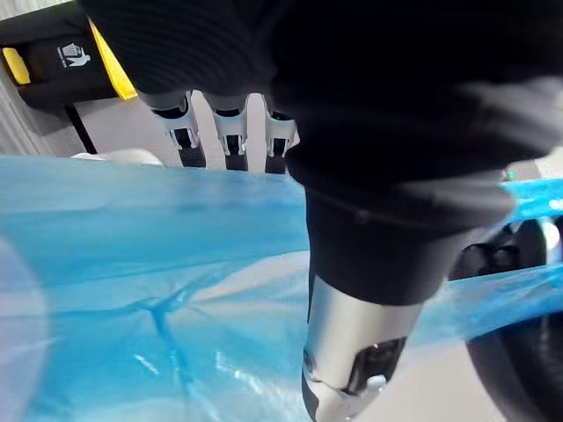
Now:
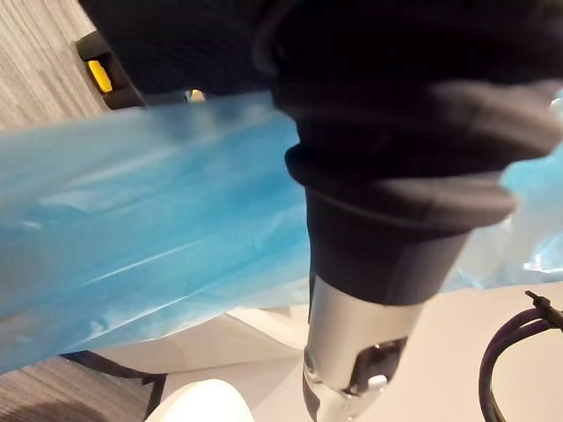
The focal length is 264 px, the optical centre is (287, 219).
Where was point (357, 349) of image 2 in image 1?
moved
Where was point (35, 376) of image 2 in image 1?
out of view
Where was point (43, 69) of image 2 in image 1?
out of view
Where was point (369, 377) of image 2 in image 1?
on the gripper
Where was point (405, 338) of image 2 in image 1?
on the gripper
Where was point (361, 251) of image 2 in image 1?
on the gripper
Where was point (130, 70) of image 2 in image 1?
on the gripper
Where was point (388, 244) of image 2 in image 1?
on the gripper
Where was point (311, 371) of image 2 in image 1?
on the gripper
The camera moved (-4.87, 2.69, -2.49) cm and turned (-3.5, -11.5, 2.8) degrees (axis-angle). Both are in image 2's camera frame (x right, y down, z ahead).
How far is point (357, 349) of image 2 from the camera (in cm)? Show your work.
In image 1: it moved, so can't triangulate
Depth: about 9.3 cm
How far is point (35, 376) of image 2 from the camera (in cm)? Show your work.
In image 1: out of view, so can't triangulate
Depth: about 62.4 cm
